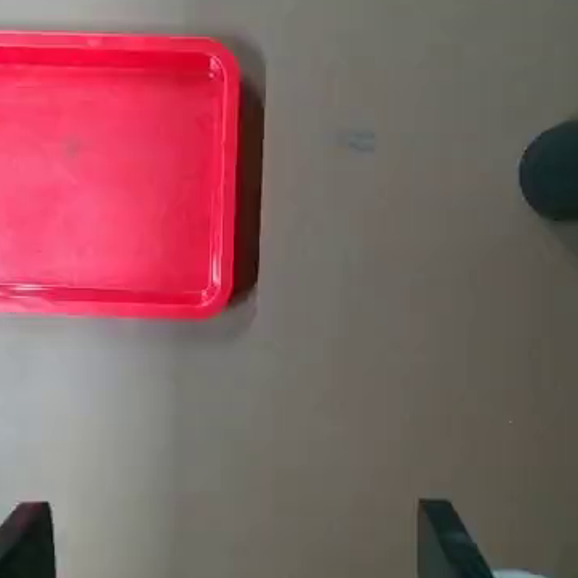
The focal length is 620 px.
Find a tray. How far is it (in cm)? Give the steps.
Position in the image: (64, 162)
Endpoints: (54, 312), (64, 33)
Size in pixels = sqrt((64 - 54)^2 + (312 - 33)^2) = 279 px
Actual size: about 26.1 cm
Depth = focal length * actual size / size in pixels = 620 * 26.1 / 279 = 58.0 cm
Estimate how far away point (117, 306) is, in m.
0.60
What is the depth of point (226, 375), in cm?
63.2
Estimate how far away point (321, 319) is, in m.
0.63
